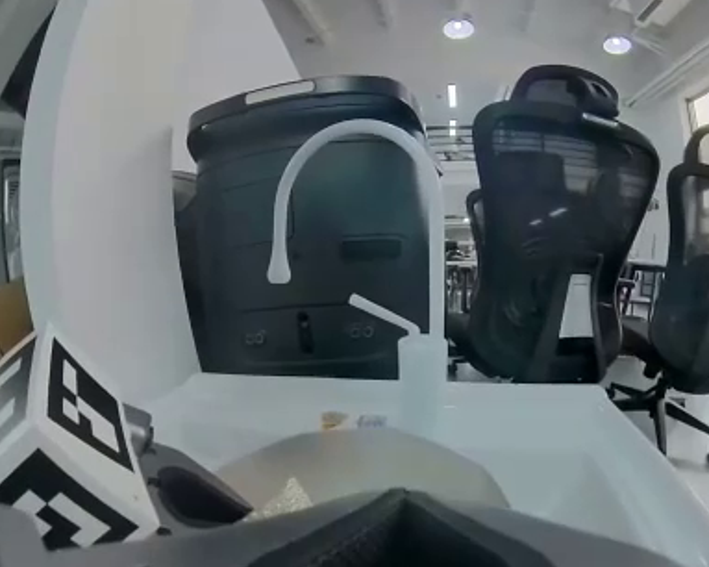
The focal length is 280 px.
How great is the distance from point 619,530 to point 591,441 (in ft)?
0.397

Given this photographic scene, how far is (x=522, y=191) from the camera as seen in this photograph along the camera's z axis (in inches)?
21.85

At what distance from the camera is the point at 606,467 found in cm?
16.4

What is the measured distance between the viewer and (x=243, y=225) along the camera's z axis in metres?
0.582

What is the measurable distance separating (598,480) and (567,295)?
494 mm

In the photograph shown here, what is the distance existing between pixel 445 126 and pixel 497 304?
5.084 m

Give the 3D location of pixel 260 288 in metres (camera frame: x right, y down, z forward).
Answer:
(-0.192, 0.006, 0.581)

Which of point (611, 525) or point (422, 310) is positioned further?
point (422, 310)

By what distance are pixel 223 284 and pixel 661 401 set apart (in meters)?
1.522

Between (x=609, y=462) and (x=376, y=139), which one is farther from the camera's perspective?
(x=376, y=139)

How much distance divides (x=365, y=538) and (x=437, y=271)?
25.0 cm

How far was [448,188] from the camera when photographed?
4104 mm

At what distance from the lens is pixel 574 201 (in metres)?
0.531

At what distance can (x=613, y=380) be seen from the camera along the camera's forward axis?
99.4cm

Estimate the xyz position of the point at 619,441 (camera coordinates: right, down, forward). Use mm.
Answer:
(283, 157, 183)

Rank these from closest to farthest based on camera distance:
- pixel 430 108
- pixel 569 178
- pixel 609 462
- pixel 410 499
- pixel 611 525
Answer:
pixel 410 499 → pixel 611 525 → pixel 609 462 → pixel 569 178 → pixel 430 108

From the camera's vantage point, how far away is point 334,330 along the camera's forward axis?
1.847 ft

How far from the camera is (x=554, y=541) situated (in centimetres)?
4.0

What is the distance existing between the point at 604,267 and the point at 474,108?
5.397 meters

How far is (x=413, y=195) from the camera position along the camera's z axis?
22.19 inches

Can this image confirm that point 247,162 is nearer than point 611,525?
No

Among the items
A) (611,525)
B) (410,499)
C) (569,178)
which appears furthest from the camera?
(569,178)

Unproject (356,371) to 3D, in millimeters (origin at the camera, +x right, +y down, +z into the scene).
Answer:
(0, 179, 561)
